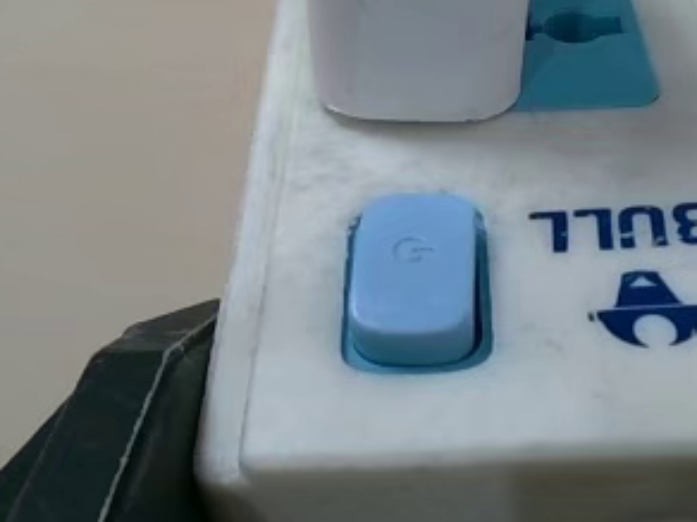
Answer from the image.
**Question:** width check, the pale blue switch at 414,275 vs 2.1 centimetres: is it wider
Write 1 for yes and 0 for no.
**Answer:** 0

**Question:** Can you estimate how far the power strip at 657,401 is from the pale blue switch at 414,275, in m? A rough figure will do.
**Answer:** about 0.02 metres

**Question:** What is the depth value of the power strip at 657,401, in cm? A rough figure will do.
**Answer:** about 7 centimetres

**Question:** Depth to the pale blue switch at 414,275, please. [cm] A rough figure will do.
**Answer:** about 8 centimetres

